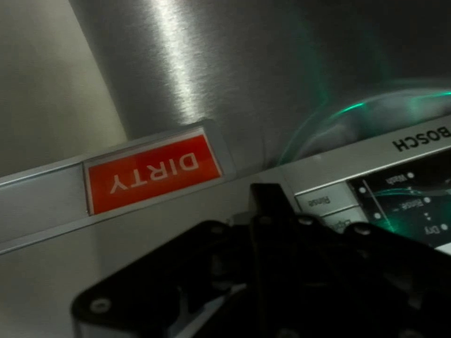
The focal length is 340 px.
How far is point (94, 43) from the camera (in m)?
0.298
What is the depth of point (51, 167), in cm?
21.3
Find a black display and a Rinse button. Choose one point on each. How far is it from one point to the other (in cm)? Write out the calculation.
Black display: pixel (439, 197), depth ≈ 17.8 cm
Rinse button: pixel (324, 198), depth ≈ 17.9 cm
Offset across the image ≈ 5.9 cm
Depth offset = 17.9 - 17.8 = 0.1 cm
Straight-line distance = sqrt(offset across the image^2 + depth offset^2) = sqrt(5.9^2 + 0.1^2) = 5.9 cm
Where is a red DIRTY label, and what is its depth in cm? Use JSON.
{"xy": [152, 174], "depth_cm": 20.5}
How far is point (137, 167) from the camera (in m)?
0.208
